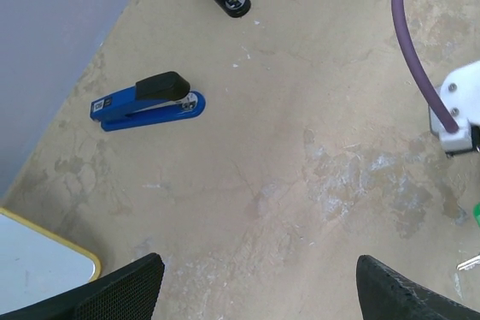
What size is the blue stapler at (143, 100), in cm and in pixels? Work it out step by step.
True size ≈ 14.2 cm
Endpoints: (90, 109), (197, 92)
Size in pixels = √((197 - 90)² + (109 - 92)²) = 108 px
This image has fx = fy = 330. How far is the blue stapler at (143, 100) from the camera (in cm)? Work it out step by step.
Depth = focal length × true size / size in pixels = 330 × 14.2 / 108 = 43.4 cm
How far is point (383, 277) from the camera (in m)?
0.11
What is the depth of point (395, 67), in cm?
40.3
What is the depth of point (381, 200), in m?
0.37
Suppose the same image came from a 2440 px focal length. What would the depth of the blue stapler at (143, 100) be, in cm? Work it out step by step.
Depth = focal length × true size / size in pixels = 2440 × 14.2 / 108 = 320.8 cm
